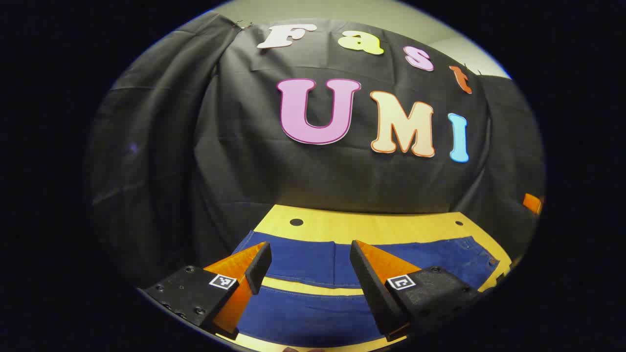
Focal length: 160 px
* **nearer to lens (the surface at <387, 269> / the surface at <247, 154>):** the surface at <387, 269>
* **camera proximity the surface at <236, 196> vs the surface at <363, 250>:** the surface at <363, 250>
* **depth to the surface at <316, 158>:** 21.0in
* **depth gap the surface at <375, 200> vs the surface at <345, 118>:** 3.6in
